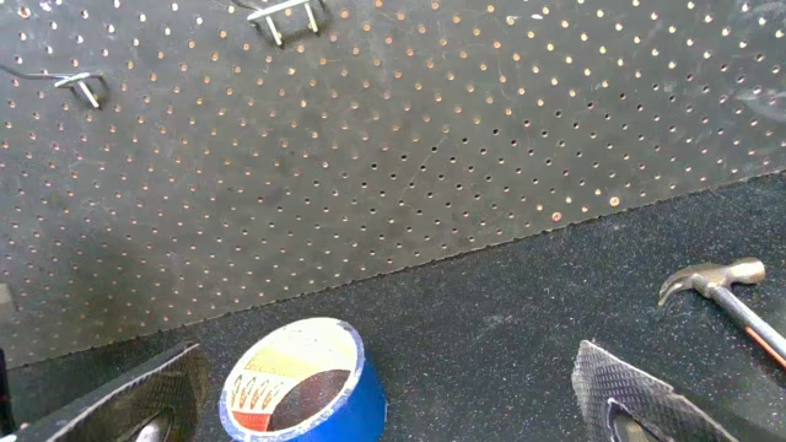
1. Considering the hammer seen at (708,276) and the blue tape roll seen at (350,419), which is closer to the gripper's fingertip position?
The blue tape roll.
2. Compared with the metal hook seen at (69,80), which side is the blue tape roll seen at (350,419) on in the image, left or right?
Right.
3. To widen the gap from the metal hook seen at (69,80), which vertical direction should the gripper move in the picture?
Down.
